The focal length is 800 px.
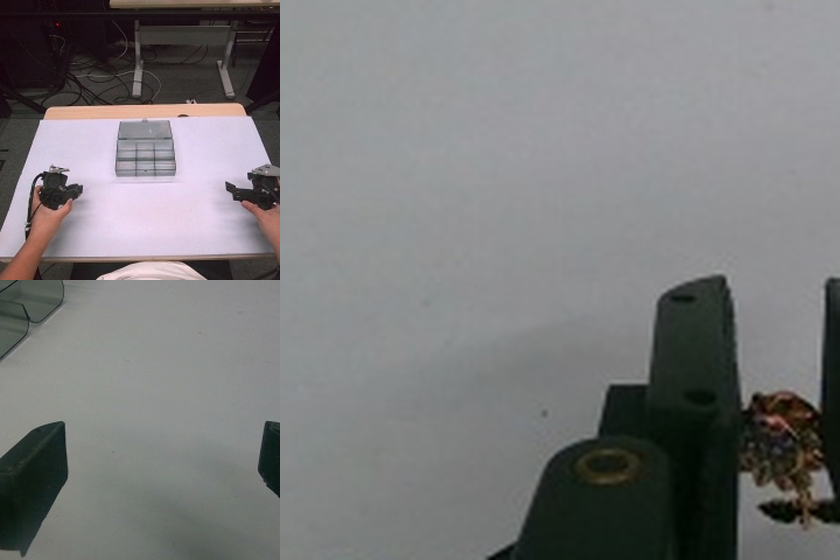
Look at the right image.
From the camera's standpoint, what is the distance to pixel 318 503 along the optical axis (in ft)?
0.452

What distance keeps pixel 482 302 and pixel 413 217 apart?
0.072 ft

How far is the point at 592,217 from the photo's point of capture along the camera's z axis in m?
0.158

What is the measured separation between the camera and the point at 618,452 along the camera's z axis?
7.5cm

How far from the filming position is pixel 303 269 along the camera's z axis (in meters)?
0.156

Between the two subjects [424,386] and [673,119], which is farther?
[673,119]

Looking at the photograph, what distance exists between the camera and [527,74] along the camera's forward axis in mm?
173

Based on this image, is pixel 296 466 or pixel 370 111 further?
pixel 370 111

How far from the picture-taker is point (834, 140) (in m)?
0.164

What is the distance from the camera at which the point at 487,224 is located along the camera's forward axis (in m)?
0.158

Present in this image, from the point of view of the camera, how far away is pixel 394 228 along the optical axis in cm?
15.9

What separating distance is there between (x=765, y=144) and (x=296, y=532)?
0.113 metres

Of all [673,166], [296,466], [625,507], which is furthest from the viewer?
[673,166]

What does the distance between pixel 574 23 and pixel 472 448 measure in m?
0.094

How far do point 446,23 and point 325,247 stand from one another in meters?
0.056

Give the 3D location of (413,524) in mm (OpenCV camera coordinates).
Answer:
(-23, 40, 135)

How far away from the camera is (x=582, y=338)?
14.8 centimetres

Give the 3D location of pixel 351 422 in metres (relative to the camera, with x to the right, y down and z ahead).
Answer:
(-0.034, 0.025, 0.143)

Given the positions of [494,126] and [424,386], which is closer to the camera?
[424,386]

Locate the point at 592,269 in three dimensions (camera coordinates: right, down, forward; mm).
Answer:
(7, -2, 153)

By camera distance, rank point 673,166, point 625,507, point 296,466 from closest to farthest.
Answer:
point 625,507, point 296,466, point 673,166

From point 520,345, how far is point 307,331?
1.44 inches
